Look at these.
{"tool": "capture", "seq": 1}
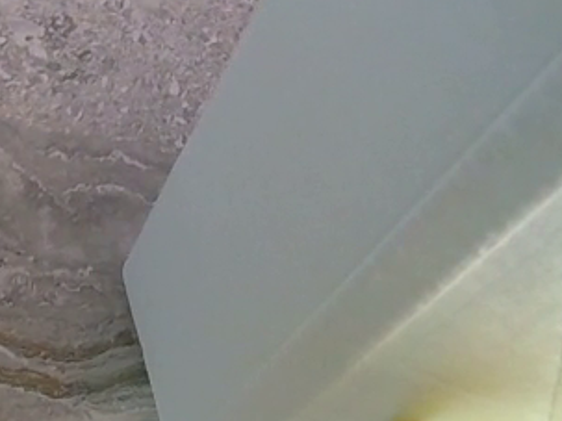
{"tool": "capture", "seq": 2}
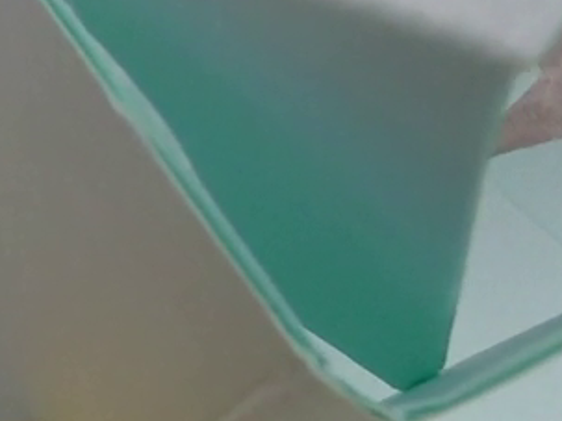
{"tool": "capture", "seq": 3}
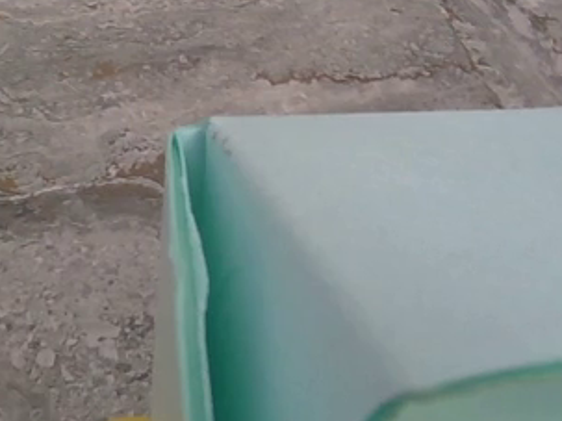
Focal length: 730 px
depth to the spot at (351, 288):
68 millimeters
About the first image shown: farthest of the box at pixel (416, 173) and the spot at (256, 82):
the spot at (256, 82)
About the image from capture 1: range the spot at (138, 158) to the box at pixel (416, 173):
97 millimeters
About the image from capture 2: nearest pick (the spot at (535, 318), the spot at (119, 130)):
the spot at (119, 130)
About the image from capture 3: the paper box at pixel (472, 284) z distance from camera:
71 millimeters
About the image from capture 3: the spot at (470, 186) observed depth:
87 millimeters
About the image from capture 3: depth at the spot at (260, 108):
206 millimeters
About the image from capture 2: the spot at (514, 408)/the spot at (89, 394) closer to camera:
the spot at (89, 394)
